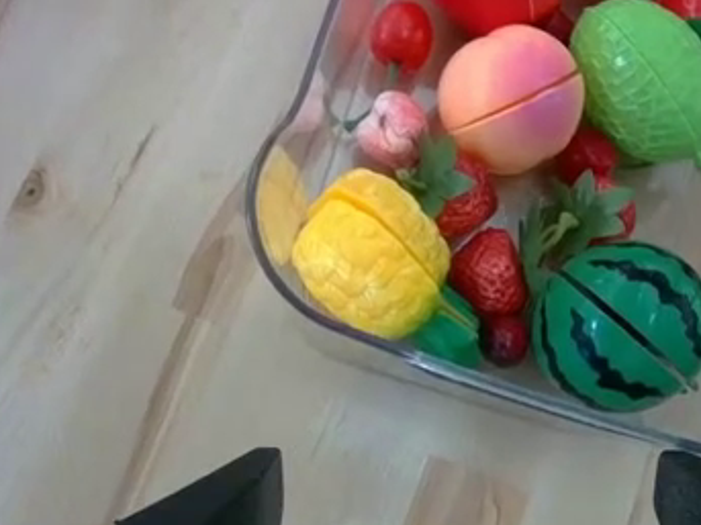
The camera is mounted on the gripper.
Is moving up or moving down in the wrist cam view what aims the gripper at the yellow fruit @ (368, 250)? up
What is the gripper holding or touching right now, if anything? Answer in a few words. Nothing, it's empty.
How much lateral travel brings the tool tip in line with the yellow fruit @ (368, 250)? left 0.025 m
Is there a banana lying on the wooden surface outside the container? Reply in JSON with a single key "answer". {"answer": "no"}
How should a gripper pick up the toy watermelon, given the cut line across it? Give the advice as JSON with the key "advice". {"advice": "Grip it gently with a finger on each half, pressing the halves together across the cut so they don't come apart, then lift it straight up."}
How far left/right must the TCP travel to sit in line with the striped melon @ (630, 327)? right 0.062 m
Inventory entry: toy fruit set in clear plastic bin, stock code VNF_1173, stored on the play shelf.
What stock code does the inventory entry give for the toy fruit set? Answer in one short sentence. The stock code is VNF_1173.
